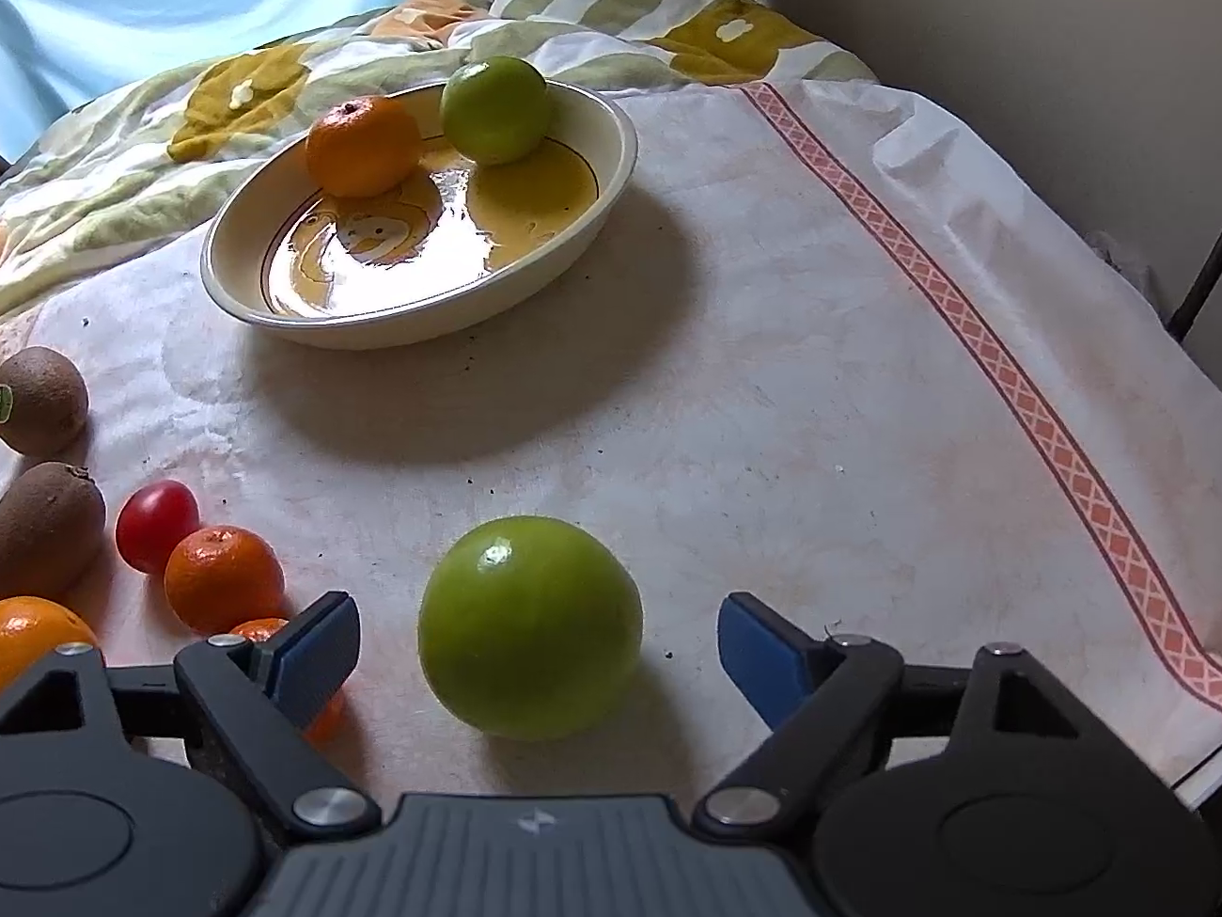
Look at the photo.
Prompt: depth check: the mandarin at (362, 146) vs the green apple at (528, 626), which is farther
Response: mandarin

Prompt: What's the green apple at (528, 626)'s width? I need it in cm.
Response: 4.2

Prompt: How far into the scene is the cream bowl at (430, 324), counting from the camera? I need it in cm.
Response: 23.8

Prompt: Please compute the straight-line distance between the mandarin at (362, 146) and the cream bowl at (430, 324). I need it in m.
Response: 0.130

